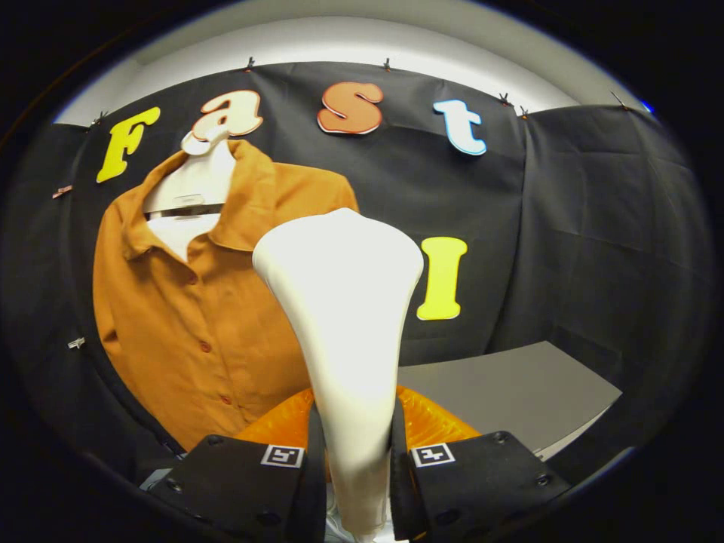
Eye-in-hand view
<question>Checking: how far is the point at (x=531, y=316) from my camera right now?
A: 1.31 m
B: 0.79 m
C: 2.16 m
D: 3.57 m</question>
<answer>B</answer>
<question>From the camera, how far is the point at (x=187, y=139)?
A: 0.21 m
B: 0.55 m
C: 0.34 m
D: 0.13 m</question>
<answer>A</answer>
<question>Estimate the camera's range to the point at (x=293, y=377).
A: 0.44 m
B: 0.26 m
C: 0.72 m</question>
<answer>B</answer>
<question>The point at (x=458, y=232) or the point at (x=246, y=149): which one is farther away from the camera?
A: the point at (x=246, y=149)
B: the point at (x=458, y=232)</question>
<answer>B</answer>
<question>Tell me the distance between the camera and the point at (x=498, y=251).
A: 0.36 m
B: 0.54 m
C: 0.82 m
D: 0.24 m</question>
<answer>C</answer>
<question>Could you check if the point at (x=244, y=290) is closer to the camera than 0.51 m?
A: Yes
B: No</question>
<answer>A</answer>
